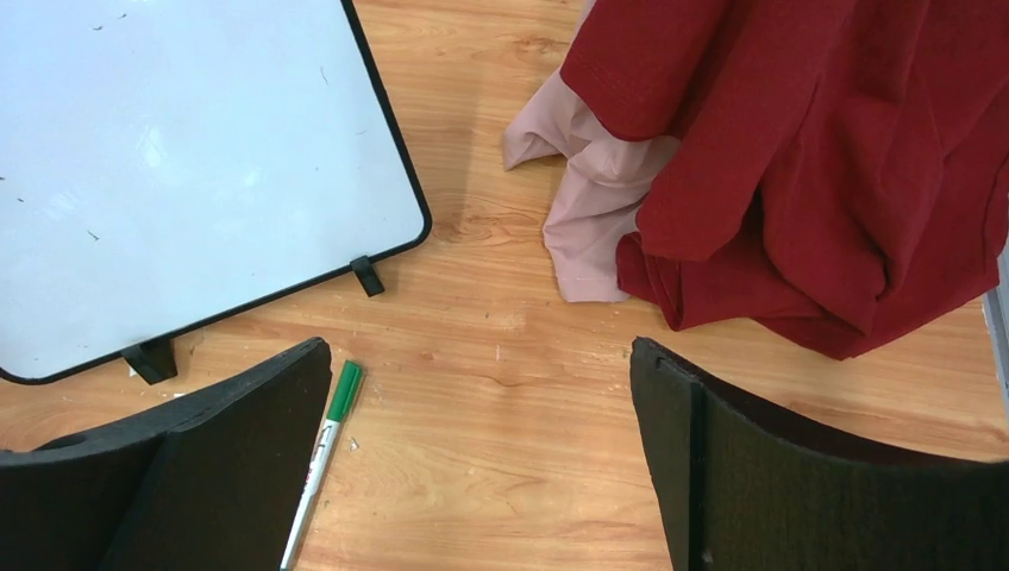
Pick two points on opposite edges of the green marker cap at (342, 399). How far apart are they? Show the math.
Actual size ≈ 4.0 cm
Opposite edges: (335, 422), (355, 364)
Size in pixels = sqrt((355 - 335)^2 + (422 - 364)^2) = 61 px
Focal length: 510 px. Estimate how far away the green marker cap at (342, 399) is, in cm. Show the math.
Depth = focal length * actual size / size in pixels = 510 * 4.0 / 61 = 33.4 cm
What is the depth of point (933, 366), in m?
0.365
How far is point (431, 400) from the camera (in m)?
0.357
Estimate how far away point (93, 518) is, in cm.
6.3
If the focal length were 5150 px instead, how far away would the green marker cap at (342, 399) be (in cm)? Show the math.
Depth = focal length * actual size / size in pixels = 5150 * 4.0 / 61 = 337.7 cm
